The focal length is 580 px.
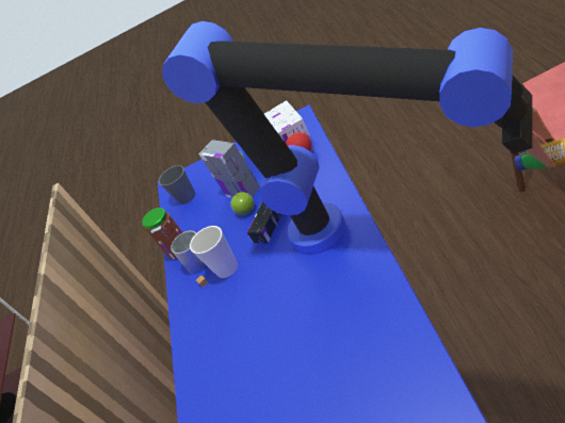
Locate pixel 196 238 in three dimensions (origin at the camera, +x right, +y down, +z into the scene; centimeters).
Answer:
(-21.1, 6.6, 143.2)

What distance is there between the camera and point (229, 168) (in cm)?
155.8

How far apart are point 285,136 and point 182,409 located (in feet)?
2.735

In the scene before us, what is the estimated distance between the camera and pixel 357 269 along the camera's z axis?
1.289 m

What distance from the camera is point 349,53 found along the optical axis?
97.9 centimetres

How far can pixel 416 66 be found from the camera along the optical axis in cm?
92.8

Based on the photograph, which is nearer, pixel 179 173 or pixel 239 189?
pixel 239 189

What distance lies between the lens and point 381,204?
8.477ft

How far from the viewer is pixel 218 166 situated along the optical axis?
1576mm

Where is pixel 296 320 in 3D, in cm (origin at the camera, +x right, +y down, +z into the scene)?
(3.1, 23.7, 125.8)

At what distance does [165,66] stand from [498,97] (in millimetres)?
597

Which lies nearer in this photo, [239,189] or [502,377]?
[239,189]

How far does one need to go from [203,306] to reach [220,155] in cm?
40.3

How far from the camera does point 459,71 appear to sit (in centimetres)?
86.7

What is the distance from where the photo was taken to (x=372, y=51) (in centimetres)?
96.8

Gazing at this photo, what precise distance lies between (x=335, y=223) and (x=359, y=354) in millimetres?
351

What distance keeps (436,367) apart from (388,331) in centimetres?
12.7

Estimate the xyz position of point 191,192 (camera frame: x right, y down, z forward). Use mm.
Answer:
(-273, -57, 1745)

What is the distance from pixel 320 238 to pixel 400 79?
1.672 ft

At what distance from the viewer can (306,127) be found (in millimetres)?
1715
